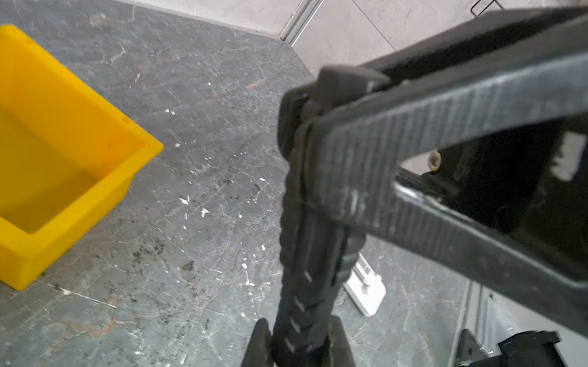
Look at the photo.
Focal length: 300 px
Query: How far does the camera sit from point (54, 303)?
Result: 221 mm
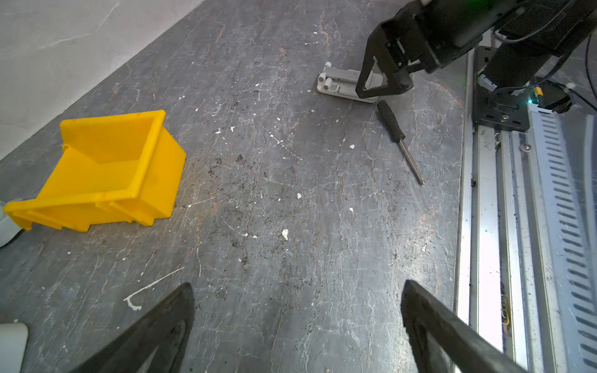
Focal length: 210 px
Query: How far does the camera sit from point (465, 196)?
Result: 270 mm
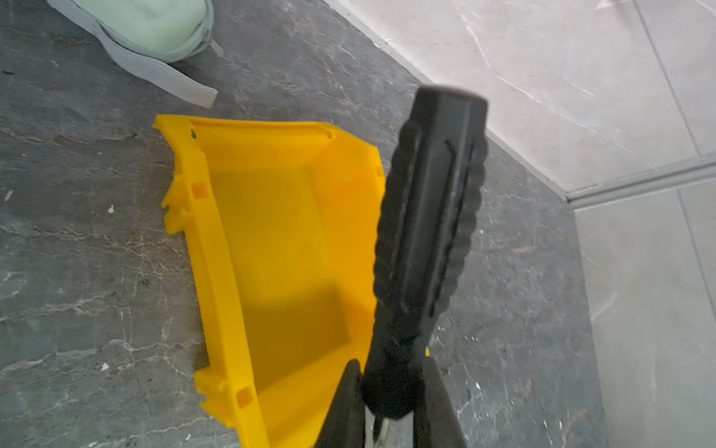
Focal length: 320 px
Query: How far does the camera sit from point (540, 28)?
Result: 361 mm
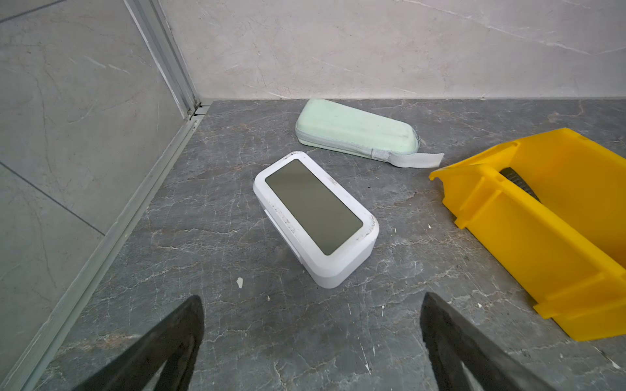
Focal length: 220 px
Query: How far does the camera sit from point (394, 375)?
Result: 172 mm
